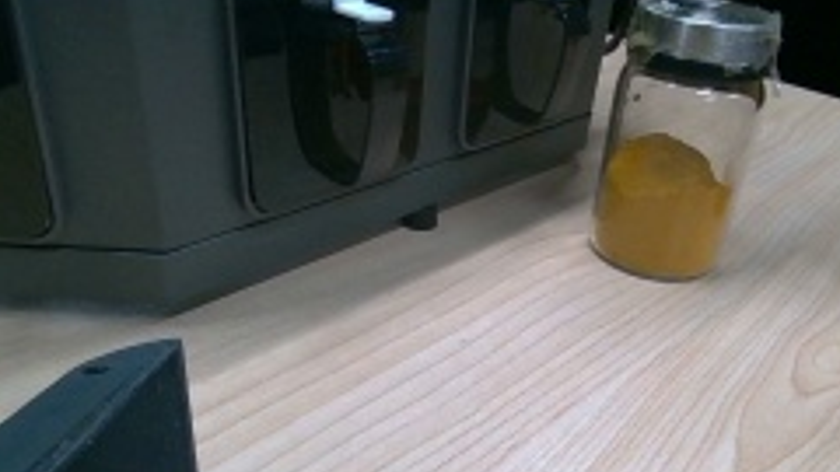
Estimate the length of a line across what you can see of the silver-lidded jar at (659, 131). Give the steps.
Physical span ≈ 5.5 cm
Edge pixels: (612, 121), (745, 151)
Span in the image = sqrt((745 - 612)^2 + (151 - 121)^2) = 136 px
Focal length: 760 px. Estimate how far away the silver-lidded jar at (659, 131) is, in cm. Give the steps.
Depth = focal length * physical span / span in the image = 760 * 5.5 / 136 = 30.7 cm
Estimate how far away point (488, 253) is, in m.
0.34
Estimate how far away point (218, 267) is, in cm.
28.1
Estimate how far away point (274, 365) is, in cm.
26.3
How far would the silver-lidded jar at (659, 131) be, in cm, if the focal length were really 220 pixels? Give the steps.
Depth = focal length * physical span / span in the image = 220 * 5.5 / 136 = 8.9 cm
